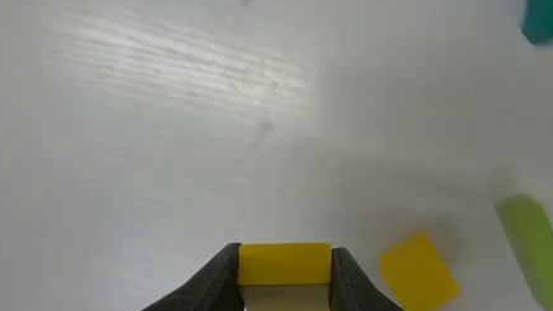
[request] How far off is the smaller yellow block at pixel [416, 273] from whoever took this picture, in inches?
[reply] 8.2 in
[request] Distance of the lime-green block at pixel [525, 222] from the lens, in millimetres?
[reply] 200 mm
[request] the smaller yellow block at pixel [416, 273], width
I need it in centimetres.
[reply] 2.4 cm
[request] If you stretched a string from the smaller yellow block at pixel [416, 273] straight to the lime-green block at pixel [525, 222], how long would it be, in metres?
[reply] 0.049 m
